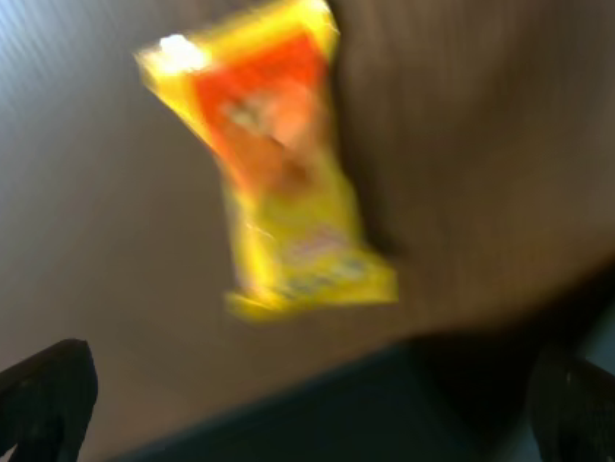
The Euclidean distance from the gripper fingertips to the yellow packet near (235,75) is 10.3 centimeters.
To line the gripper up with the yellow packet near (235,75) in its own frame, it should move 2.4 centimeters to the left and 3.9 centimeters up.
